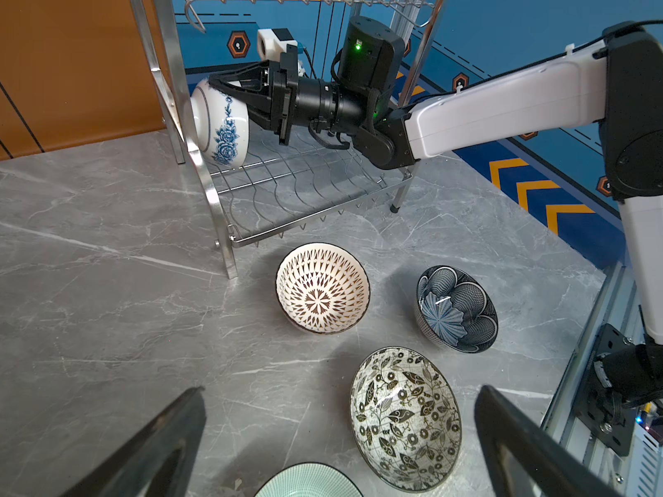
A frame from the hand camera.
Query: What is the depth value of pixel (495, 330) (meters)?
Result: 0.343 m
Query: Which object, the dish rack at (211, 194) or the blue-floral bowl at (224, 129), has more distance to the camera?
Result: the blue-floral bowl
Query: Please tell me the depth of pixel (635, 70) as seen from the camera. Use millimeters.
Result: 196 mm
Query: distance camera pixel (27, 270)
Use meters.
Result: 0.328 m
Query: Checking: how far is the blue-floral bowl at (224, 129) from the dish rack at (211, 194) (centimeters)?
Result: 10.6 cm
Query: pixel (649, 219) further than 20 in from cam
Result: nope
